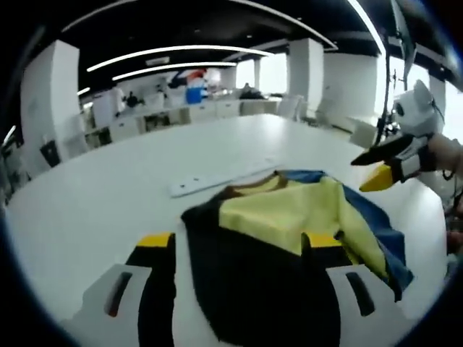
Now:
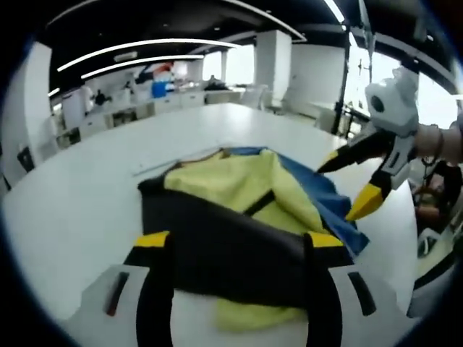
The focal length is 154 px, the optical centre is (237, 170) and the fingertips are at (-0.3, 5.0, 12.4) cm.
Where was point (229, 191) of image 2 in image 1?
[295, 231]
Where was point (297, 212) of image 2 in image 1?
[365, 255]
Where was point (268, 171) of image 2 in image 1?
[334, 206]
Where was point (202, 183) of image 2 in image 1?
[267, 223]
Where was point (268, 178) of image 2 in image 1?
[335, 215]
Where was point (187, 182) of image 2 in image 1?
[249, 220]
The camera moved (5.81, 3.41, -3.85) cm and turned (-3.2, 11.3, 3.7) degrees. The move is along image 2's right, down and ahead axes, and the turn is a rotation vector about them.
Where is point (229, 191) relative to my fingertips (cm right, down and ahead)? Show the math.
Same point in image 1: (295, 231)
Lens distortion: too large to triangulate
Depth ≈ 23.3 cm
Right of the camera = (x - centre x) × depth / focal length = (229 - 237) × 23.3 / 154 = -1.2 cm
Down from the camera = (y - centre y) × depth / focal length = (191 - 170) × 23.3 / 154 = 3.2 cm
Offset = (right, down, depth) - fingertips = (-1.2, 3.2, 23.3) - (-0.3, 5.0, 12.4) = (-0.9, -1.8, 10.9) cm
Between the fingers? no
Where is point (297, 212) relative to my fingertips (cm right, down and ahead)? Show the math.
Same point in image 1: (365, 255)
Lens distortion: too large to triangulate
Depth ≈ 19.3 cm
Right of the camera ≈ 8.2 cm
Down from the camera ≈ 5.7 cm
Offset = (right, down, depth) - fingertips = (8.2, 5.7, 19.3) - (-0.3, 5.0, 12.4) = (8.5, 0.7, 6.9) cm
Between the fingers? no
